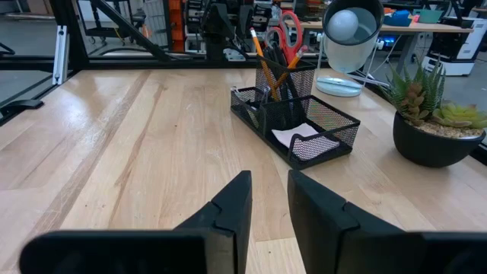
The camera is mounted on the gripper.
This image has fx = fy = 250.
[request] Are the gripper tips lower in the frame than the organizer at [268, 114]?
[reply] Yes.
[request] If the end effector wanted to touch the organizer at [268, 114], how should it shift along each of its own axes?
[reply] 2.3cm to the right; 4.0cm down; 26.0cm forward.
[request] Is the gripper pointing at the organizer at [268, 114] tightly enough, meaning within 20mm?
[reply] No.
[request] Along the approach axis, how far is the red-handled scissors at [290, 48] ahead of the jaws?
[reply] Roughly 35.1cm.
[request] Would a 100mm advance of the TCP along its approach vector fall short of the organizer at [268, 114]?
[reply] Yes.
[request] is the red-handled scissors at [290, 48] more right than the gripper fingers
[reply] Yes.
